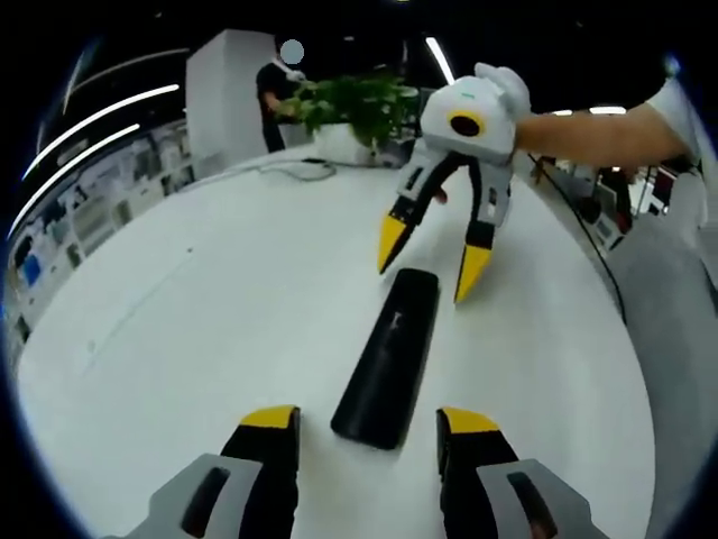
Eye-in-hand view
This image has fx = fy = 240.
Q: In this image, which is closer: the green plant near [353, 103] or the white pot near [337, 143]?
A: Should be the green plant.
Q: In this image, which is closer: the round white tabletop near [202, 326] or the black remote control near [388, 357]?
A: Should be the black remote control.
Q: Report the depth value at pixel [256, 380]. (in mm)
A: Maybe 143 millimeters.
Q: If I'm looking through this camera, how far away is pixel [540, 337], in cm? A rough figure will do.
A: It's 17 centimeters away.
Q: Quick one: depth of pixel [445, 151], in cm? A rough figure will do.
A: The camera is 19 centimeters from pixel [445, 151].
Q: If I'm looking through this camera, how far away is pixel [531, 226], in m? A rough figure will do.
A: Depth: 0.37 meters.
